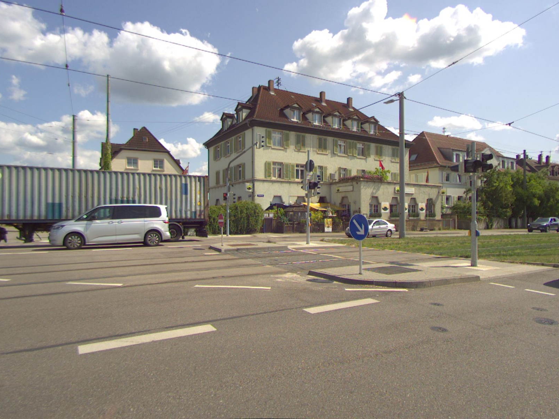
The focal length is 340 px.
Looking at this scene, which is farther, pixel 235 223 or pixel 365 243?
pixel 235 223

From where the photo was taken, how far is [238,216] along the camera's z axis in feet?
89.9

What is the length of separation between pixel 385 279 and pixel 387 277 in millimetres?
158

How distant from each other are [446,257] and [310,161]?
85.1ft

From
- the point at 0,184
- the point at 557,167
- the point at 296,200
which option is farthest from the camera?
the point at 557,167

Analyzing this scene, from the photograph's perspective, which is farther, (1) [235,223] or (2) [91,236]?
(1) [235,223]

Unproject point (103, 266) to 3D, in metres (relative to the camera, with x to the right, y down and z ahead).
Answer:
(-4.75, 1.49, 9.12)

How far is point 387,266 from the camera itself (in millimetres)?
8737

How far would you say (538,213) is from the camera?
52.7 m

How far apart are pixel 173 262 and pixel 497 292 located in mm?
8062

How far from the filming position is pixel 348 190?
35.0 m

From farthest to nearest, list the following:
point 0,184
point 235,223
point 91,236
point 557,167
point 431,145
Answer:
point 557,167 > point 431,145 > point 235,223 > point 0,184 > point 91,236

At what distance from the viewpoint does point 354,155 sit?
3980 centimetres

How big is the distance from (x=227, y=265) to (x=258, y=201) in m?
19.5

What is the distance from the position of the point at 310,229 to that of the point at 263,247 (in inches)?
666

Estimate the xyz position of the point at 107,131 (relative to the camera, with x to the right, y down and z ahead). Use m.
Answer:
(-13.94, -6.11, 27.55)

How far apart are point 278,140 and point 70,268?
2749 cm

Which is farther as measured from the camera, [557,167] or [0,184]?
[557,167]

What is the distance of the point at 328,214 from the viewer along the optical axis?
32481 mm

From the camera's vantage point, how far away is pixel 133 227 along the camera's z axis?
1505 centimetres

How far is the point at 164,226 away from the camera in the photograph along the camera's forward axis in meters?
16.0

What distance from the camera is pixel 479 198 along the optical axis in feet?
155

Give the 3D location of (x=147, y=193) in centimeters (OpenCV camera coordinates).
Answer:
(-711, -83, 1836)
